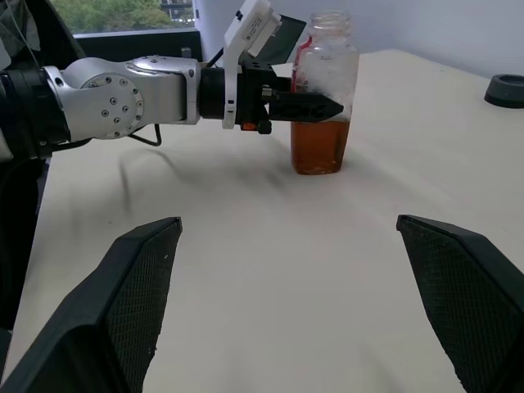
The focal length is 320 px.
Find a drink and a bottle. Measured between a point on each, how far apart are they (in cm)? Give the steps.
Drink: pixel (317, 143), depth ≈ 34.0 cm
Bottle: pixel (326, 61), depth ≈ 29.5 cm
Difference across the image ≈ 6.8 cm
Depth difference = 34.0 - 29.5 = 4.5 cm
Distance = sqrt(difference across the image^2 + depth difference^2) = sqrt(6.8^2 + 4.5^2) = 8.2 cm
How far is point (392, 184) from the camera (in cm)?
33.6
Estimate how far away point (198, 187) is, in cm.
33.6
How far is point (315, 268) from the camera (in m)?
0.245
